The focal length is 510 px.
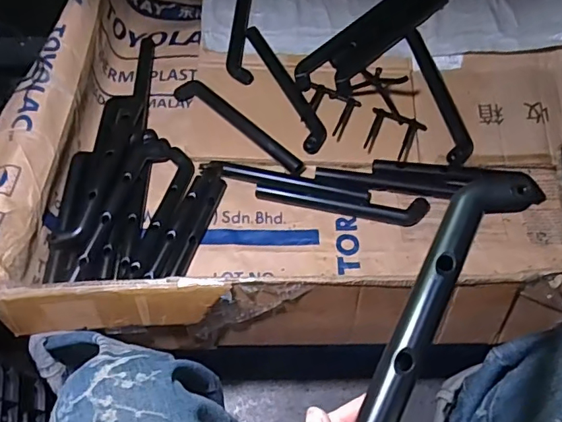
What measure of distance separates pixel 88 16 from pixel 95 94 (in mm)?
114

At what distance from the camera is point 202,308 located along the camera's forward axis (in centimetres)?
56.0

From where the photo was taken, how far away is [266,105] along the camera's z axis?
2.588 feet

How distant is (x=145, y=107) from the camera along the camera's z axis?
0.789m

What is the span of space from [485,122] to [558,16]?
19.1cm

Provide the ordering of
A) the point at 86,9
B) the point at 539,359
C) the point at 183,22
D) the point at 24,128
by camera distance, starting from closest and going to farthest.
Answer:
the point at 539,359
the point at 24,128
the point at 86,9
the point at 183,22

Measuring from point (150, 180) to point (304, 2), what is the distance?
395 mm

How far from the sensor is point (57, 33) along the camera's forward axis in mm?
693

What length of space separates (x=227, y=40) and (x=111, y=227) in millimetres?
355

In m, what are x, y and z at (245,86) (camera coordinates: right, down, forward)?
(-0.055, -0.195, 0.803)

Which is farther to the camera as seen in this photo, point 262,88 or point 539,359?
point 262,88

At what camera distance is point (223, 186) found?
74.9cm

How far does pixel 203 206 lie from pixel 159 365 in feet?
1.052

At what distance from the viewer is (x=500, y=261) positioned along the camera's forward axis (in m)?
0.692

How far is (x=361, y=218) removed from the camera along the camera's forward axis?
0.730 meters

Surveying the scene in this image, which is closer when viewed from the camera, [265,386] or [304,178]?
[304,178]

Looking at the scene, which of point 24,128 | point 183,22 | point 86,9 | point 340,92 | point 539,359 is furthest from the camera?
point 183,22

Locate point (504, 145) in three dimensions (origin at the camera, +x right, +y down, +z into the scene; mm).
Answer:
(336, -98, 767)

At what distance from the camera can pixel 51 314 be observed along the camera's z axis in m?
0.554

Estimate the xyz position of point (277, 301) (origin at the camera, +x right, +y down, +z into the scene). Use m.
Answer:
(-0.004, 0.101, 0.566)

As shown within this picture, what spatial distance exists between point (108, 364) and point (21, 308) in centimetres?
19.3

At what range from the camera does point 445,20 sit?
831 millimetres

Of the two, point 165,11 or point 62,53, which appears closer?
point 62,53
